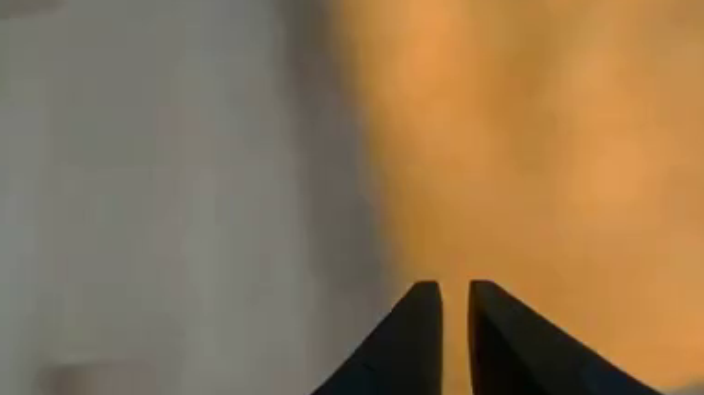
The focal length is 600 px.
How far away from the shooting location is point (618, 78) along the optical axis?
0.171 meters

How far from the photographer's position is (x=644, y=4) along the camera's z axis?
176 millimetres

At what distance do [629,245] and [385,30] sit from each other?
0.099 meters

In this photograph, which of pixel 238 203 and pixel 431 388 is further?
pixel 238 203

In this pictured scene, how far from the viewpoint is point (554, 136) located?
0.170 metres

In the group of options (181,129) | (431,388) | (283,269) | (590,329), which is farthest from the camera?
(181,129)

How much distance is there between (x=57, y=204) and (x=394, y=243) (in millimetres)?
108

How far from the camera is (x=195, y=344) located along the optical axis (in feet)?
0.564

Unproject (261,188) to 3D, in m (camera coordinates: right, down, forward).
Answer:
(-0.027, -0.003, 0.183)

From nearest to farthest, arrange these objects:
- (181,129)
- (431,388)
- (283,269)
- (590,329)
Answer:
1. (431,388)
2. (590,329)
3. (283,269)
4. (181,129)

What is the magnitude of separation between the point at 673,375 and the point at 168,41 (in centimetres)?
18.5

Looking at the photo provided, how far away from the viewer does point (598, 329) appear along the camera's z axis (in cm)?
15.2

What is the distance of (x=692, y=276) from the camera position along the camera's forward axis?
0.495 feet

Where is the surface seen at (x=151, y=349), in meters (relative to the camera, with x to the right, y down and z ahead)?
(-0.057, 0.044, 0.174)

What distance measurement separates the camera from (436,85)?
18.1cm

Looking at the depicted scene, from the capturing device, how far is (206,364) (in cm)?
17.0

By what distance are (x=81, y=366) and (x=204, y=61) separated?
0.101 m

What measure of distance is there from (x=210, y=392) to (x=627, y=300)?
0.116 m

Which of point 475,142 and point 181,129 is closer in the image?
point 475,142

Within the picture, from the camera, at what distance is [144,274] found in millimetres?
182

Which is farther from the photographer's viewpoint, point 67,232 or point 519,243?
point 67,232

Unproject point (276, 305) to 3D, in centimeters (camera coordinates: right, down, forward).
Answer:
(-2.1, 3.1, 17.1)

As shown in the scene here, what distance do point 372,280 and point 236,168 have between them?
56 millimetres
